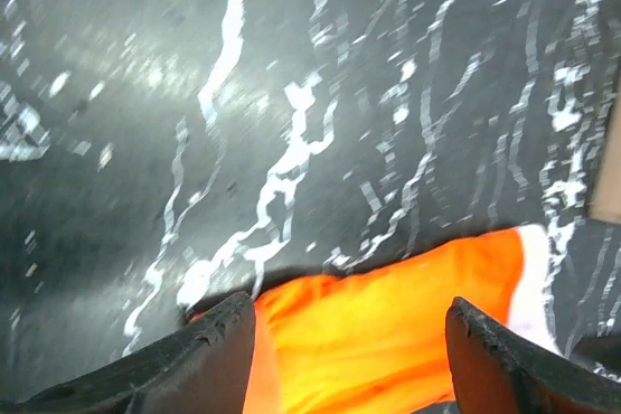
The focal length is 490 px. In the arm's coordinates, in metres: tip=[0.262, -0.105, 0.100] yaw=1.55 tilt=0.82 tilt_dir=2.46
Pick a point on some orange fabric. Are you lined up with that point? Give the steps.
Orange fabric: pixel (353, 328)
Where the gripper would land, going straight down: (244, 243)
Gap right in the image: about 0.048 m
Gap up in the image: about -0.046 m
Image right, in the arm's axes = (cos(yaw), sin(yaw)) = (cos(1.55), sin(1.55)) = (0.021, 1.000)
Image up, in the arm's axes = (-sin(yaw), cos(yaw)) = (-1.000, 0.021)
Move = gap right * image right + gap up * image up = 0.048 * (0.021, 1.000) + (-0.046) * (-1.000, 0.021) = (0.047, 0.047) m
Goal = tip + move = (0.262, -0.105) + (0.047, 0.047) = (0.309, -0.058) m
Length of the move = sqrt(0.047^2 + 0.047^2) = 0.066 m
Lined up (within 0.02 m)? 0.066 >= 0.02, so no
